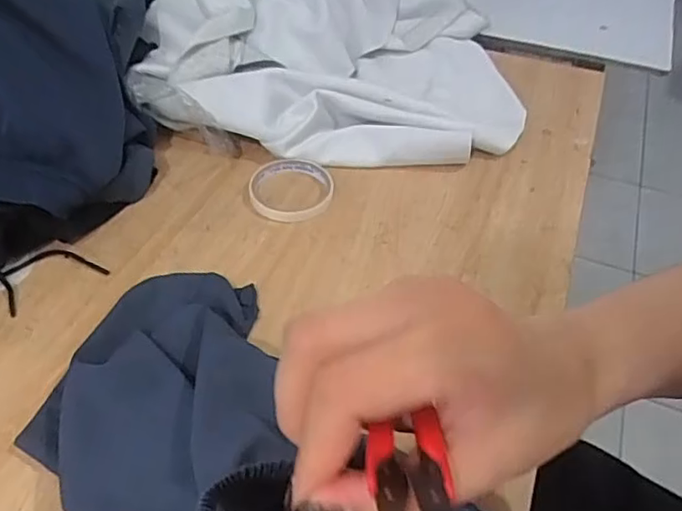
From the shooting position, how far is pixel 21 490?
39.7cm

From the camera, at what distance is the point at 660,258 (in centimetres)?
184.5

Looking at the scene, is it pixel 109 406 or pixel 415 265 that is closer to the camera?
pixel 109 406

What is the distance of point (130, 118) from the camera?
60.5cm

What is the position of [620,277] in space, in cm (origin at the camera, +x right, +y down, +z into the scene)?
(78.2, 6.1, 174.6)

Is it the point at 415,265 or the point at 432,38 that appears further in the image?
the point at 432,38

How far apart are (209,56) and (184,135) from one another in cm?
9.7

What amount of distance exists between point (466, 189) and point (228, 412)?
0.378m

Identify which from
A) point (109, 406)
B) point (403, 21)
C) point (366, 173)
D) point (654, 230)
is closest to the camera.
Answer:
point (109, 406)

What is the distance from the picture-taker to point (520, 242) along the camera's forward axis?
593 millimetres

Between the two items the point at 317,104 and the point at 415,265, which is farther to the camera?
the point at 317,104

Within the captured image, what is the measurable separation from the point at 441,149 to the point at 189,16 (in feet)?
1.187

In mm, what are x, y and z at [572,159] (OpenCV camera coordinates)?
(257, -108, 687)

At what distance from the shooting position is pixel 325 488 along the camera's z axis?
0.177m

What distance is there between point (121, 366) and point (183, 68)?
38.1cm

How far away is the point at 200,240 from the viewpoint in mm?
573

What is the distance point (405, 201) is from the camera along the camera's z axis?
2.061ft

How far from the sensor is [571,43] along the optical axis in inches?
80.51

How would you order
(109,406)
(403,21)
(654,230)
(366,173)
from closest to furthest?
1. (109,406)
2. (366,173)
3. (403,21)
4. (654,230)

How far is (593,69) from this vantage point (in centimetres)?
84.4

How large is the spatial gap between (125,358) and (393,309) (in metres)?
0.317

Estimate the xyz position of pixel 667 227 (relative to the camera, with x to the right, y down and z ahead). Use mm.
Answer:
(977, -86, 1879)

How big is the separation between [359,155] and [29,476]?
44.1cm
